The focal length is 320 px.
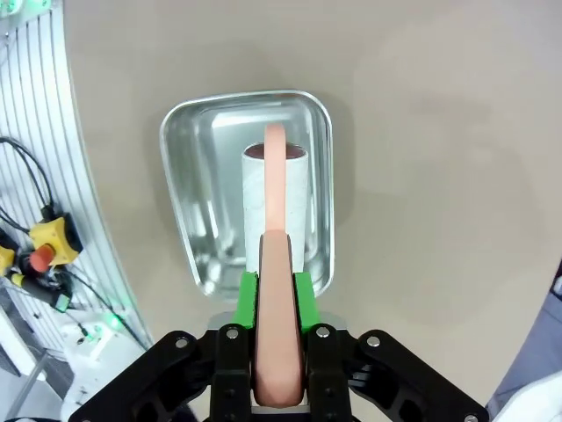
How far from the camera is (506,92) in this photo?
24.6cm

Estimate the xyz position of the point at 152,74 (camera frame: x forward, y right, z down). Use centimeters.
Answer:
(25.6, -11.9, -13.0)

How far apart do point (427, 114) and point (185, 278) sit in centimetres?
30.9

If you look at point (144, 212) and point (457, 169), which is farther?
point (144, 212)

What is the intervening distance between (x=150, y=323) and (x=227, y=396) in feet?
1.195

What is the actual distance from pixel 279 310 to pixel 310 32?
22.7 centimetres

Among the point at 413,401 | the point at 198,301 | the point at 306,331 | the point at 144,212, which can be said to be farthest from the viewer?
the point at 198,301

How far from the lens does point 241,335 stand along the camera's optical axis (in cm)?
10.4

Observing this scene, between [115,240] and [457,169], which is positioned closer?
[457,169]

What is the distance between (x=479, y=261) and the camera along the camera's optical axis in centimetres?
33.2

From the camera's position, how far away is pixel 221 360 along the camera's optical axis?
0.301ft

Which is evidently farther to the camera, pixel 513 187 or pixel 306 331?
pixel 513 187

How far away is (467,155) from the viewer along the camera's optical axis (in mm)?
278

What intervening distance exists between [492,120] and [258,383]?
0.312 meters

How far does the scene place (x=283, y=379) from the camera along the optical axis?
0.306 ft

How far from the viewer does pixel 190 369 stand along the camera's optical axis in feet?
0.311

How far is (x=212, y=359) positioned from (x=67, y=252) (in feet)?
1.671

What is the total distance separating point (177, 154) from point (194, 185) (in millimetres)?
41

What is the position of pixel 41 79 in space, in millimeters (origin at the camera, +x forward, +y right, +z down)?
(382, -396, -225)

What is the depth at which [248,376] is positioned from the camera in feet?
0.281

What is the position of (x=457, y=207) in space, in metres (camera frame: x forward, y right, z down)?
(0.304, 0.185, -0.009)

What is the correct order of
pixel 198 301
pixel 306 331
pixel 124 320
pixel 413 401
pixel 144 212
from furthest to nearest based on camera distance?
1. pixel 124 320
2. pixel 198 301
3. pixel 144 212
4. pixel 306 331
5. pixel 413 401

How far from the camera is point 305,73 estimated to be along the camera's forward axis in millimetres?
255
